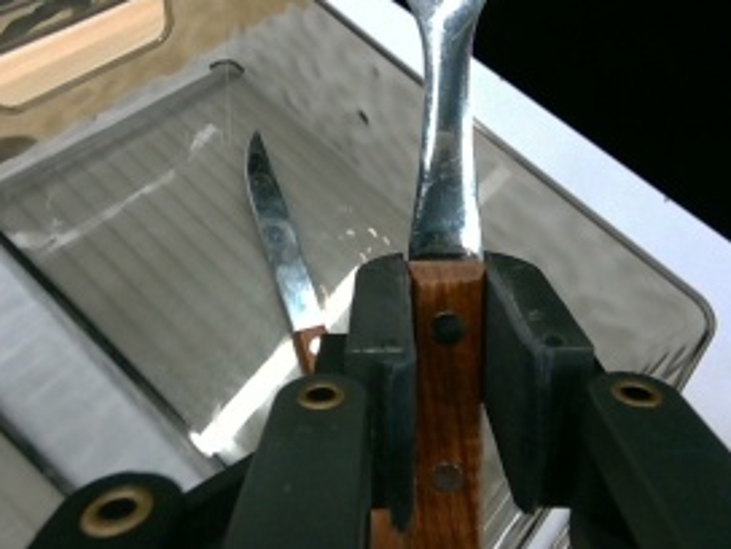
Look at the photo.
Operator: So how far away from us is the surface at <321, 9> in this picture?
Robot: about 250 millimetres
Operator: Estimate depth: the surface at <12, 44>.
Robot: about 224 millimetres
Operator: Which of the surface at <313, 275> and the surface at <345, 4> is at the greater distance from the camera?
Robot: the surface at <345, 4>
Operator: Now determine: the surface at <216, 426> or the surface at <334, 82>, which is farther from the camera?
Robot: the surface at <334, 82>
